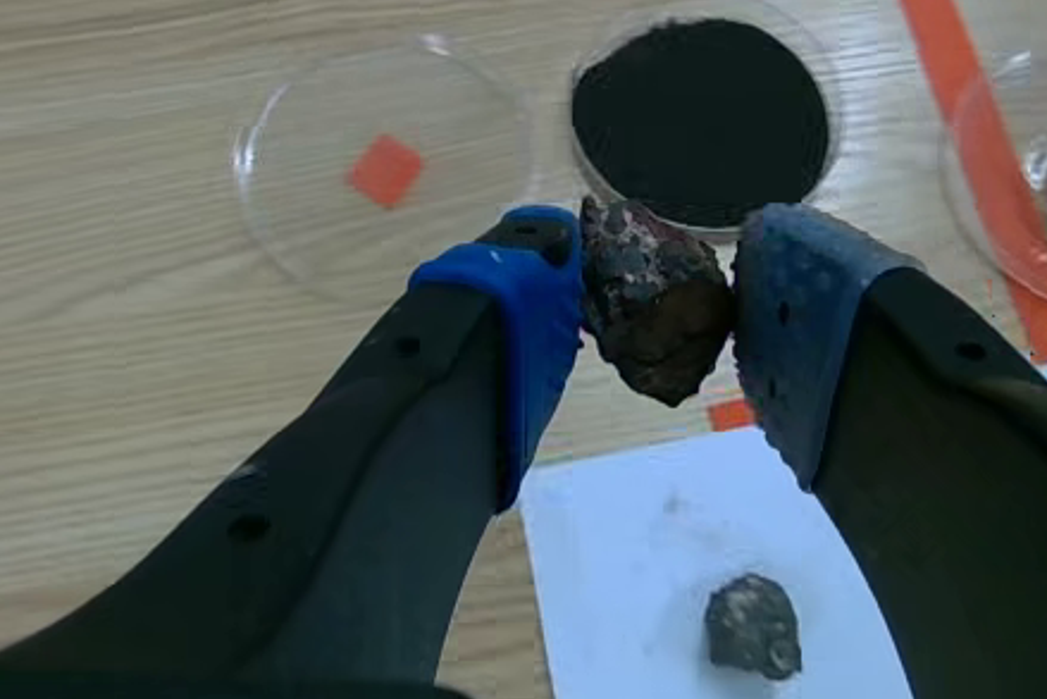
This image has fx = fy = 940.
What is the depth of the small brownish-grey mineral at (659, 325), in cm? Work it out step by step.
True size ≈ 2.9 cm
Edges: (655, 215), (663, 401)
Size in pixels = √((663 − 655)² + (401 − 215)²) = 186 px
Depth = focal length × true size / size in pixels = 940 × 2.9 / 186 = 14.7 cm
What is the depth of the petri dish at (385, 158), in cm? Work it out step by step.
True size ≈ 9.2 cm
Edges: (262, 247), (492, 77)
Size in pixels = √((492 − 262)² + (247 − 77)²) = 286 px
Depth = focal length × true size / size in pixels = 940 × 9.2 / 286 = 30.2 cm
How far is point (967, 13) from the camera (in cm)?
32.8
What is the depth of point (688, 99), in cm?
30.9
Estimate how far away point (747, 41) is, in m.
0.32
